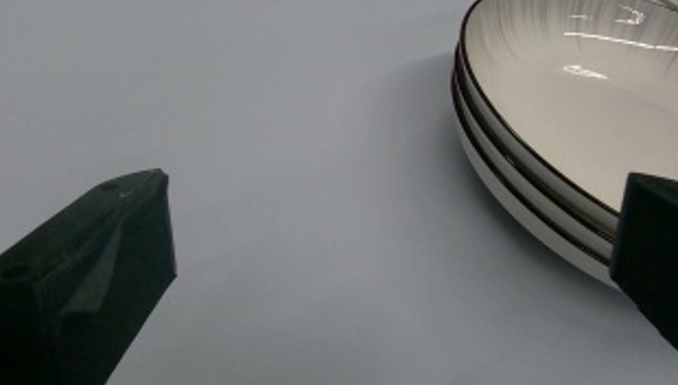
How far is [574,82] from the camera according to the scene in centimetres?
25.0

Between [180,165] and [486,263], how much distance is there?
129 mm

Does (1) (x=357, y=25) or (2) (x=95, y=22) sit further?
(1) (x=357, y=25)

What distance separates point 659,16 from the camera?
24.8cm

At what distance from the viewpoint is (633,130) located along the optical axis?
23.6 cm

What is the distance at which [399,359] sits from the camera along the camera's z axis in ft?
0.515

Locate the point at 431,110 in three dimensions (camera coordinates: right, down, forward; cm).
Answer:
(4.8, -4.2, 24.1)

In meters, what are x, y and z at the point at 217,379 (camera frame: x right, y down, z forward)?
(-0.036, 0.056, 0.145)

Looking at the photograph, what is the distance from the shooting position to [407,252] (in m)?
0.184

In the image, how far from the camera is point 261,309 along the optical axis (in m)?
0.161

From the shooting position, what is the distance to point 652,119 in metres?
0.243

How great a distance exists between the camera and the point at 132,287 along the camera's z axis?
0.078 metres

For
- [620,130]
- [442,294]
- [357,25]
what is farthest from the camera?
[357,25]

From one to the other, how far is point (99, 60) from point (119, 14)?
0.043m

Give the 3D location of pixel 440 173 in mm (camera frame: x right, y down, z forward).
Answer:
(46, -9, 213)

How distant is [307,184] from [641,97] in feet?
0.630

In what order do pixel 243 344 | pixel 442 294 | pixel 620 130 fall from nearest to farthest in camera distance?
pixel 243 344, pixel 442 294, pixel 620 130

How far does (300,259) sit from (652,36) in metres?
0.229

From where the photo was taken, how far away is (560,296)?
181 mm

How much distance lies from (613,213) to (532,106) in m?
0.107

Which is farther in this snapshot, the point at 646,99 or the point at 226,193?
the point at 646,99

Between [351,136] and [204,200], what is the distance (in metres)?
0.074

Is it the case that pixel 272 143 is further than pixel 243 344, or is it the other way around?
pixel 272 143
